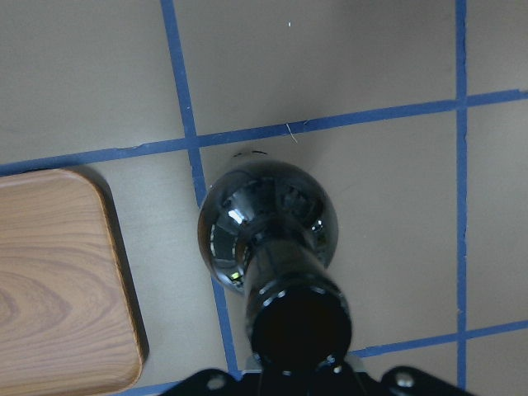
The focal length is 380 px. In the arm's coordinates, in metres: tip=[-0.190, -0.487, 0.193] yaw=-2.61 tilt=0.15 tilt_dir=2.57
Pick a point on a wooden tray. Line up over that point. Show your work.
Wooden tray: pixel (70, 342)
Spot straight below the gripper: (265, 212)
Offset right in the picture ≈ -0.189 m
Offset up in the picture ≈ -0.126 m
Picture right, in the arm's axes = (cos(yaw), sin(yaw)) = (cos(-2.61), sin(-2.61)) = (-0.862, -0.507)
Picture up, in the arm's axes = (-sin(yaw), cos(yaw)) = (0.507, -0.862)
Move = offset right · picture right + offset up · picture up = -0.189 · (-0.862, -0.507) + (-0.126) · (0.507, -0.862) = (0.099, 0.204) m
Goal = tip + move = (-0.190, -0.487) + (0.099, 0.204) = (-0.091, -0.283) m
Distance to move = √(0.099² + 0.204²) = 0.227 m
Lined up before moving (within 0.02 m)? 0.227 ≥ 0.02, so no
